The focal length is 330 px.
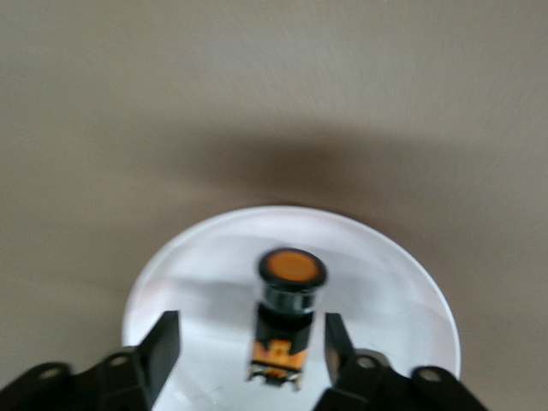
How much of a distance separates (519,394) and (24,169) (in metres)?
0.301

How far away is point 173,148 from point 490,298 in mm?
182

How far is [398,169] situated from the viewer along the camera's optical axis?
0.523 ft

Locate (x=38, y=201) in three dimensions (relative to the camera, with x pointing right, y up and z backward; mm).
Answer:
(-131, 3, -182)

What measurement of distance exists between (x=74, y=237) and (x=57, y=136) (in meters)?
0.056

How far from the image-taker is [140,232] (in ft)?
0.596

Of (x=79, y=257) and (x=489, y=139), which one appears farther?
(x=79, y=257)

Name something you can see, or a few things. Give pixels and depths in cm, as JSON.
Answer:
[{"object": "pink plate", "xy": [214, 256], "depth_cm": 17.6}, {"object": "orange switch", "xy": [289, 317], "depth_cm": 15.0}]

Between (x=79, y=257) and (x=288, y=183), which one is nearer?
(x=288, y=183)

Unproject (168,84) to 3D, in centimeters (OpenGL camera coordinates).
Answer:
(-5.2, 5.9, -16.0)

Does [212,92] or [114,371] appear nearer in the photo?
[114,371]

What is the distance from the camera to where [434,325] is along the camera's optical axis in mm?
171

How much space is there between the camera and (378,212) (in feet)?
0.549

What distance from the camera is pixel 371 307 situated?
176mm

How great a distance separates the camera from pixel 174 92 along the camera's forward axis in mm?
160

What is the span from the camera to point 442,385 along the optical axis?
0.098 m

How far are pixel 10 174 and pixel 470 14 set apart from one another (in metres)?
0.240

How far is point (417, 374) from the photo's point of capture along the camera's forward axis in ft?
0.339
